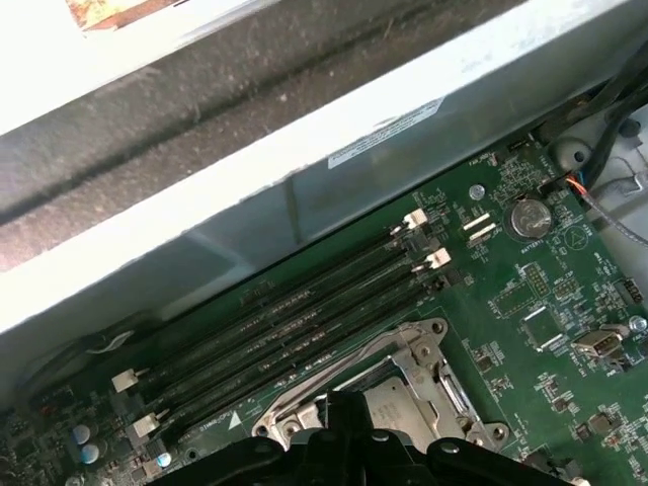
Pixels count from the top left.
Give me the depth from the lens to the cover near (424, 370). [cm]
17.9 cm
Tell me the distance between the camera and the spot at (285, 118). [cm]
4.5 cm
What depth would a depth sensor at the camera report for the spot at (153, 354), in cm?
18.4 cm
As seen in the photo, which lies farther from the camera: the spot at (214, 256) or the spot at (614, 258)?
the spot at (614, 258)
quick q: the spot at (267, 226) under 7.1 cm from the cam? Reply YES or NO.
NO
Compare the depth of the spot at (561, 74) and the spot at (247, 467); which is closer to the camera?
the spot at (247, 467)
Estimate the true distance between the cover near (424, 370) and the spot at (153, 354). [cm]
12.4 cm
